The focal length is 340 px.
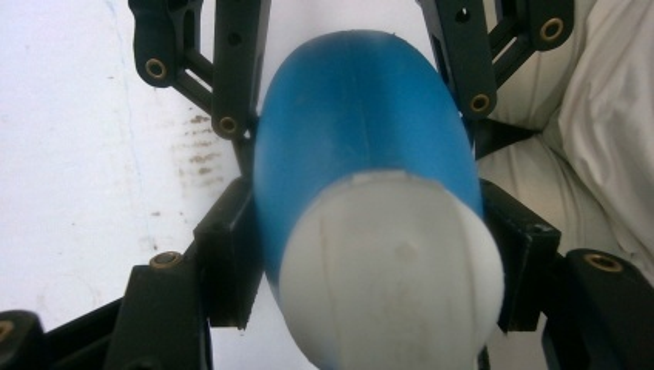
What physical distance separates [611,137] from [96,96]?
19.87 inches

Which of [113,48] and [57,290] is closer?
[113,48]

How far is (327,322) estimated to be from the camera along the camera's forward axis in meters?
0.06

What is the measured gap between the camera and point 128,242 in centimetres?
30.5

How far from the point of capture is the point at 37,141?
0.969 feet

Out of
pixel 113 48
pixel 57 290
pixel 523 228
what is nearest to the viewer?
pixel 523 228

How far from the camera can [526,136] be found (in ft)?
1.57

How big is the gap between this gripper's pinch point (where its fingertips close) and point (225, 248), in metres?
0.05

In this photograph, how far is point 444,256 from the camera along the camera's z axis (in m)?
0.05

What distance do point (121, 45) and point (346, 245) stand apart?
0.32 m

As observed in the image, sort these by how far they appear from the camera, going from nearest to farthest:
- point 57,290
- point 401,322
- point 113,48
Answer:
1. point 401,322
2. point 113,48
3. point 57,290

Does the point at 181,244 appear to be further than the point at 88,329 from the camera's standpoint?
Yes

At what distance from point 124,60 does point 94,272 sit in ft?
0.64

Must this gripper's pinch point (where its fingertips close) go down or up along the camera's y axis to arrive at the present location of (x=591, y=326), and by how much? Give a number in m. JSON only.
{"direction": "down", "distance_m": 0.018}

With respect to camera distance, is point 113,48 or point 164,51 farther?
point 113,48

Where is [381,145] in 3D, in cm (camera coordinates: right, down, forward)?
(1.1, -0.8, 6.8)

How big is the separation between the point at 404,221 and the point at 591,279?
0.04 m

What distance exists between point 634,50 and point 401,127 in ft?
1.38

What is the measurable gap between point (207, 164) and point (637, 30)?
0.45 metres

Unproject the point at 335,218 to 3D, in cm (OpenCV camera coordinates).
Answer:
(0.2, 0.6, 5.8)

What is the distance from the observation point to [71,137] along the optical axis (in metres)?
0.29

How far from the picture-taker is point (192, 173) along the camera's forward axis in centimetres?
29.6

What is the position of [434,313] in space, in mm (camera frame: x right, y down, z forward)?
(17, 21, 53)

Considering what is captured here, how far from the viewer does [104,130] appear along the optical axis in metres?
0.29

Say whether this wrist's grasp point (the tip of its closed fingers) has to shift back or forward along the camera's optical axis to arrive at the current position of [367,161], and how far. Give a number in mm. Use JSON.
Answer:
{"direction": "back", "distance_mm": 46}

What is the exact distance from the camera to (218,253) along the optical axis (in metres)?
0.07

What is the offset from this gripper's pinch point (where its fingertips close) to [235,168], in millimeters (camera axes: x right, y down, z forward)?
(-90, -20, 181)
